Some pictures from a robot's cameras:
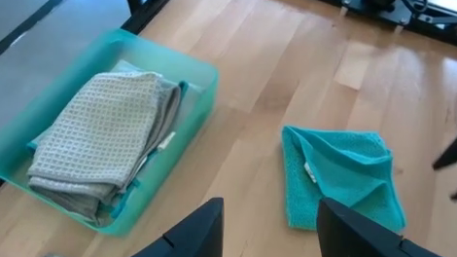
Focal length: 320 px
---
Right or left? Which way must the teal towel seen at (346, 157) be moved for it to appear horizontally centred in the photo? left
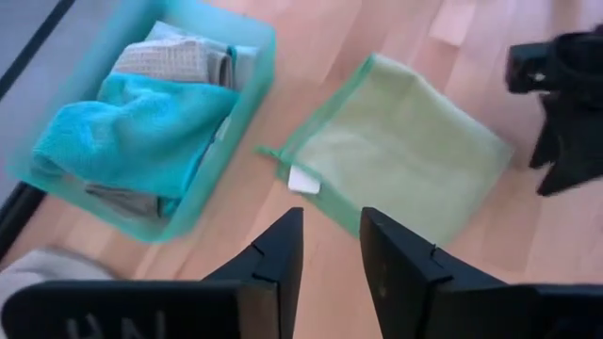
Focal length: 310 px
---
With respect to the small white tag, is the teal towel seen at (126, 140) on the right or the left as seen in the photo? left
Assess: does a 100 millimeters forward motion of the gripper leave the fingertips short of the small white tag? yes
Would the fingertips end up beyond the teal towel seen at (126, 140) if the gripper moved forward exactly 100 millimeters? no
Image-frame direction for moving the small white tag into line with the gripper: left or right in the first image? left
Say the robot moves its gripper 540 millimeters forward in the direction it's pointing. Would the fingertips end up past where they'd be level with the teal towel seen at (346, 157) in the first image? yes
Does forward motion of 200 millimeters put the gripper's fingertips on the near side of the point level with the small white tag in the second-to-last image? yes
